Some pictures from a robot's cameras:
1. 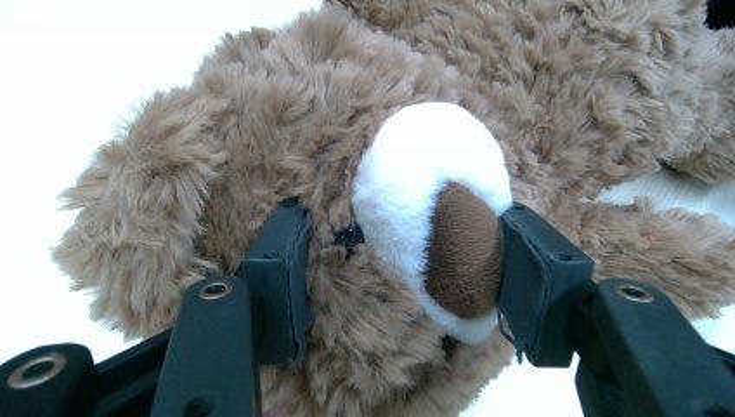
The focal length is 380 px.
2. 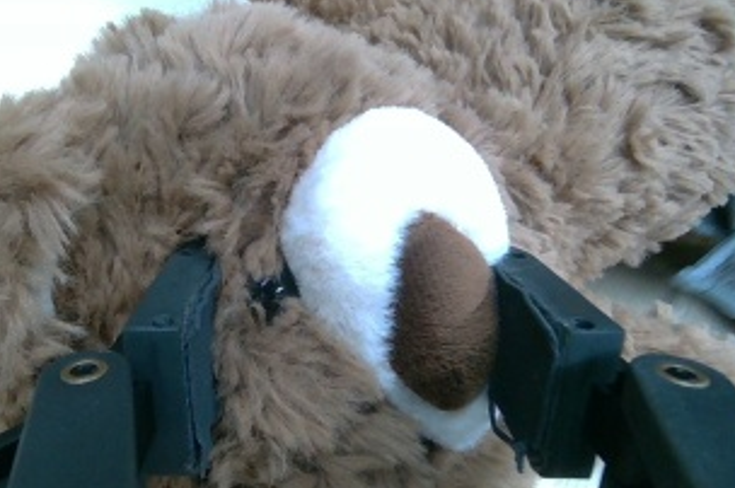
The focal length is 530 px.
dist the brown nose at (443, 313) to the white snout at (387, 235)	1.8 cm
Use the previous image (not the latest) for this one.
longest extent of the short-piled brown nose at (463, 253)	3.1 cm
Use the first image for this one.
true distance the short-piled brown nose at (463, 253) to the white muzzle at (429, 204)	1.5 cm
